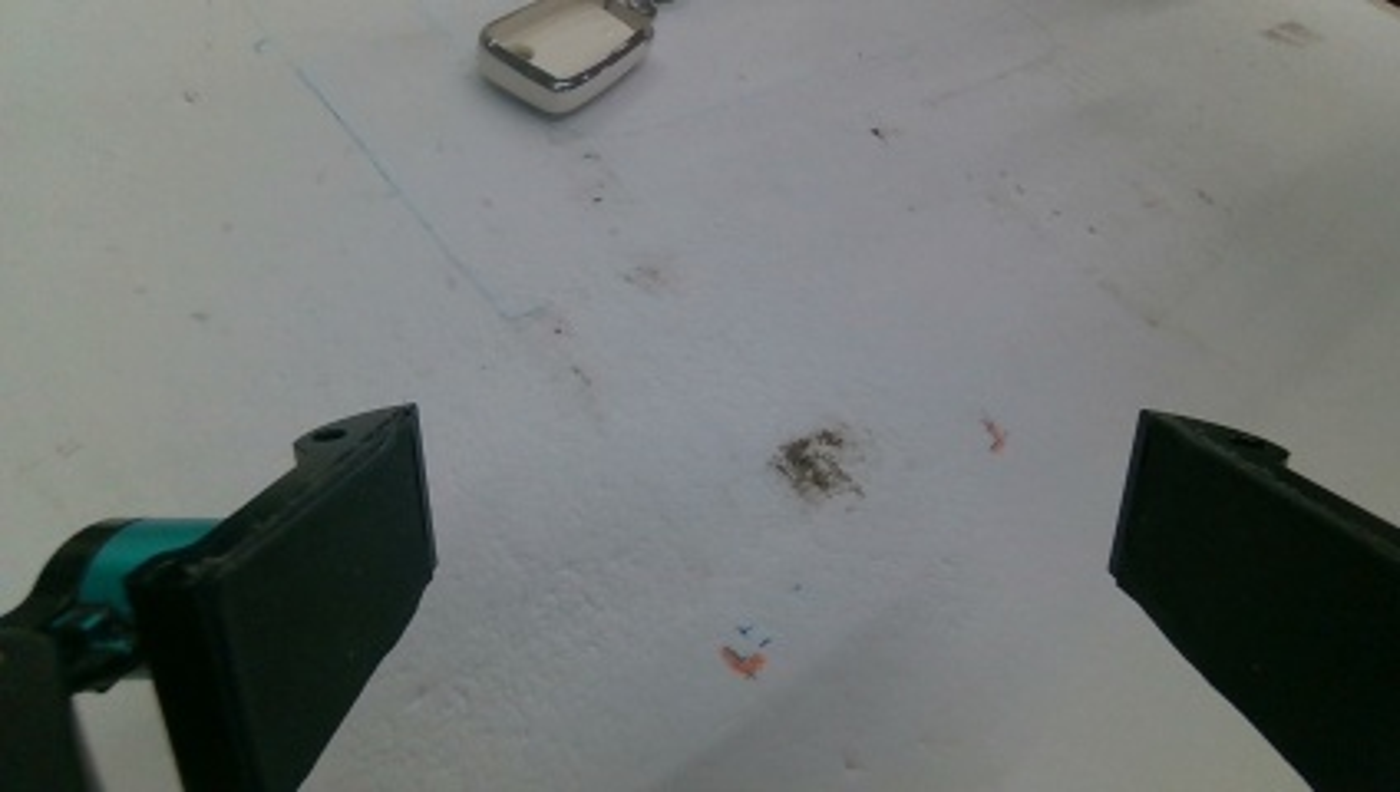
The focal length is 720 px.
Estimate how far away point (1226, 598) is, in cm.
8.1
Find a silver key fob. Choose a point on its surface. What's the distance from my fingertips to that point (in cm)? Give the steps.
Where the fingertips would meet: pixel (761, 443), depth ≈ 11.4 cm
Silver key fob: pixel (562, 47), depth ≈ 25.3 cm
Ahead = object depth − fingertip depth = 25.3 − 11.4 = 13.9 cm
Right of the fingertips ≈ -5.8 cm
Down from the fingertips ≈ -13.1 cm
Straight-line distance = √(ahead² + right² + down²) = √(13.9² + (-5.8)² + (-13.1)²) = 20.0 cm
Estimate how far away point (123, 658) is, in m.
0.06
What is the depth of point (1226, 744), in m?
0.16
